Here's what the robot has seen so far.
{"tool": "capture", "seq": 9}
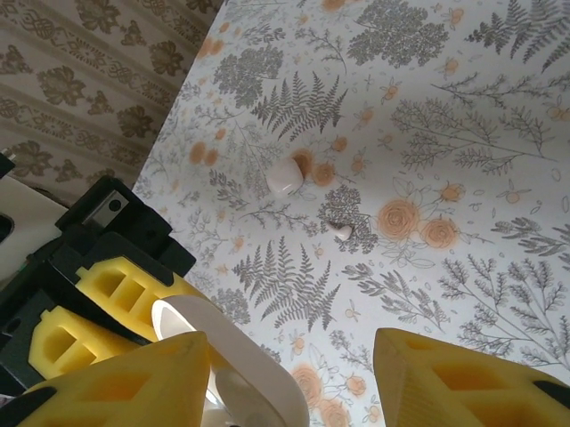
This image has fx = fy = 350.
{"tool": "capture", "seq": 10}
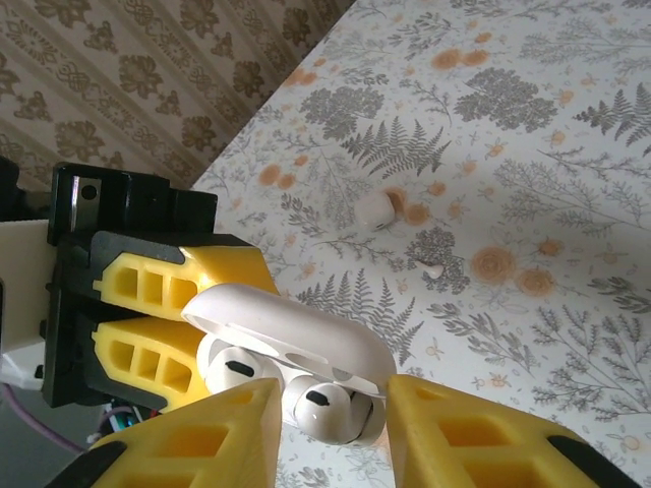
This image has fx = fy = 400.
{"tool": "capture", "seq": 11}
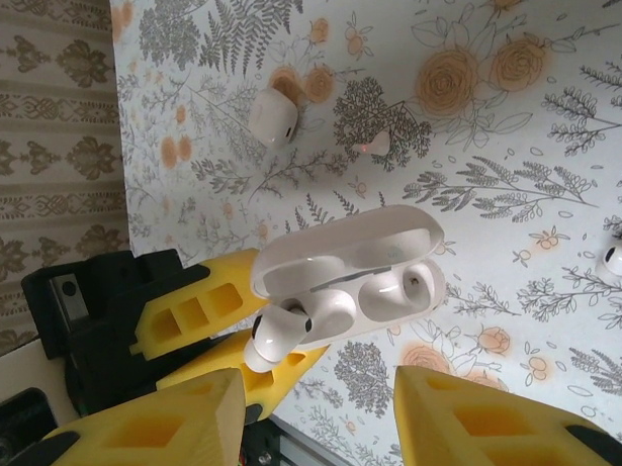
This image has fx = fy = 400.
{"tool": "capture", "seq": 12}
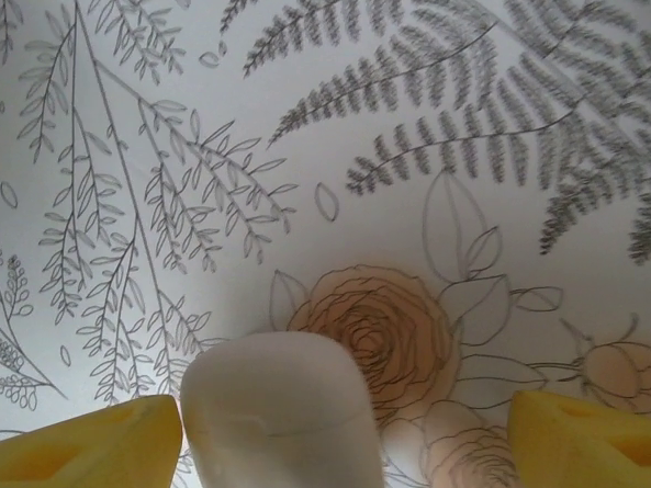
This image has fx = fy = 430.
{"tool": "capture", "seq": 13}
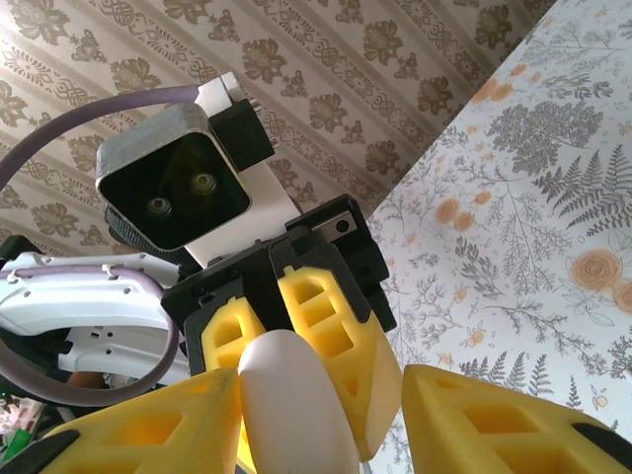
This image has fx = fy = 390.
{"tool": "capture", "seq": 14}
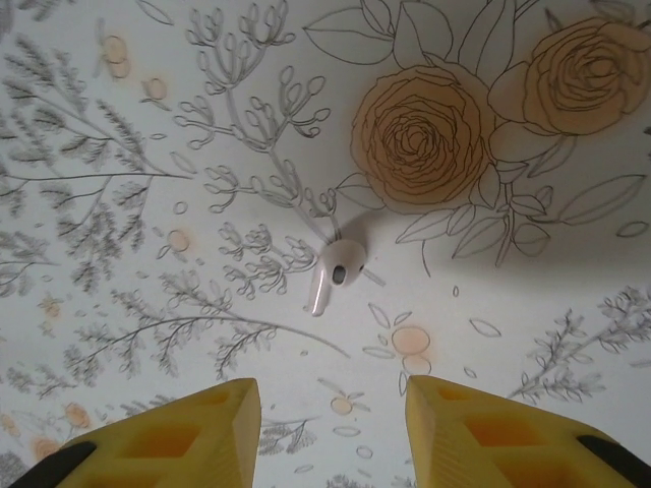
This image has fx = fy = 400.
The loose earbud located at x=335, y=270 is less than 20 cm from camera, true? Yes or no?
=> Yes.
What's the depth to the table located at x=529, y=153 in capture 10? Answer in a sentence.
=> It's about 43.3 cm away.
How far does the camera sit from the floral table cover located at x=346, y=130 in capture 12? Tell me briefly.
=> About 10.1 cm.
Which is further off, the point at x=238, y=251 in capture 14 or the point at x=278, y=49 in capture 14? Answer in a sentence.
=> The point at x=238, y=251 in capture 14 is further.
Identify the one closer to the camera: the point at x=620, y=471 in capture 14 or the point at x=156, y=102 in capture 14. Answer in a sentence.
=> The point at x=620, y=471 in capture 14 is in front.
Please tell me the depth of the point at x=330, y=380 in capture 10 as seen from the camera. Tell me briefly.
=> Somewhere near 10.3 cm.
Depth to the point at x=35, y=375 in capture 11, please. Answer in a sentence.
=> The camera is 14.2 cm from the point at x=35, y=375 in capture 11.
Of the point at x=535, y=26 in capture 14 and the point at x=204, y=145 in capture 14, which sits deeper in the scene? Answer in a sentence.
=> The point at x=204, y=145 in capture 14 is further.
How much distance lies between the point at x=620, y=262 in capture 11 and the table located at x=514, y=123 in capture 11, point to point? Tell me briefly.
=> Somewhere around 8.9 cm.
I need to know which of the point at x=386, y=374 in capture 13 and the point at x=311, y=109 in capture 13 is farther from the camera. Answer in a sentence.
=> That would be the point at x=311, y=109 in capture 13.
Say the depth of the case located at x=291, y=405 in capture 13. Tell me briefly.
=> Maybe 8.3 cm.
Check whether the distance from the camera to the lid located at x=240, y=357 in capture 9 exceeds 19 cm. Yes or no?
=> No.
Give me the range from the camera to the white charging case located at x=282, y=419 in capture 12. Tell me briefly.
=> 8.5 cm or so.
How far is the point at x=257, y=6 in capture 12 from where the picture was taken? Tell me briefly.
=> Approximately 10.5 cm.
